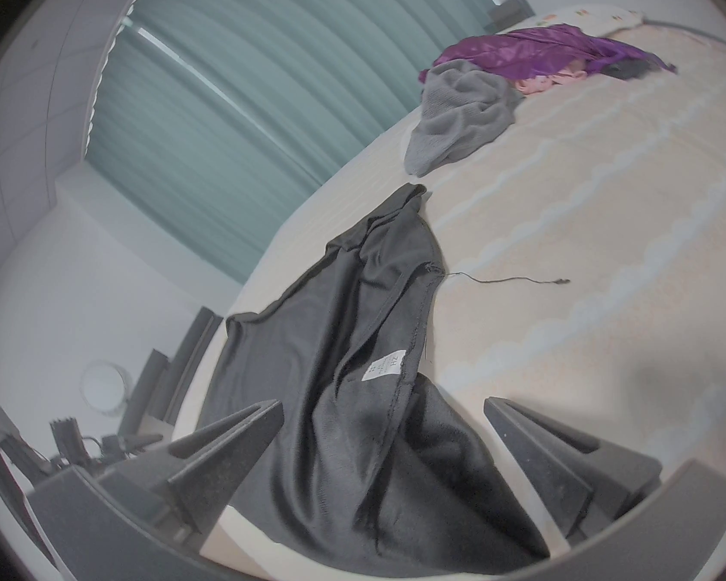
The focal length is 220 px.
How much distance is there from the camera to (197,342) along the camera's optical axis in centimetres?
189.3

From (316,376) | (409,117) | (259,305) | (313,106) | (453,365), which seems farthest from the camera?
(313,106)

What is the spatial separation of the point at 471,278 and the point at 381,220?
150mm

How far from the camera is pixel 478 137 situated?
0.230 metres

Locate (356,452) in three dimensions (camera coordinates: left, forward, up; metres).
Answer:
(0.004, 0.103, -0.086)

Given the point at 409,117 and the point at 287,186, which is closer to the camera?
the point at 409,117

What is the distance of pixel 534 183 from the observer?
14.9 cm

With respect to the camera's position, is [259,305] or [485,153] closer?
[485,153]

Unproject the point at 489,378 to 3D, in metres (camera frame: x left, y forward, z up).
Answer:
(-0.068, 0.105, -0.048)

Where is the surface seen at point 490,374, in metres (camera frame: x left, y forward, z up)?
(-0.069, 0.106, -0.046)

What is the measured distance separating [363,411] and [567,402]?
4.25 inches

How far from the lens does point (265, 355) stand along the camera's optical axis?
1.082 feet

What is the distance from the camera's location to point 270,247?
3.842 feet

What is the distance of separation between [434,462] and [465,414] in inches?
1.20

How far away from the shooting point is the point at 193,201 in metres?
1.688

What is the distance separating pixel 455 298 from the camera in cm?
15.2

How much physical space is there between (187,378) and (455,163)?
8.006 ft

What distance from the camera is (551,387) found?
79mm

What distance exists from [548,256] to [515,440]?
113 mm

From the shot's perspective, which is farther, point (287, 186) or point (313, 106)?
point (287, 186)

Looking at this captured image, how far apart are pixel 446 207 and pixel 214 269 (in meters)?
2.736

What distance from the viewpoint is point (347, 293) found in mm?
240

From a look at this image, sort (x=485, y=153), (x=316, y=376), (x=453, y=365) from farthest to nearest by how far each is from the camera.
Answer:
(x=485, y=153) > (x=316, y=376) > (x=453, y=365)
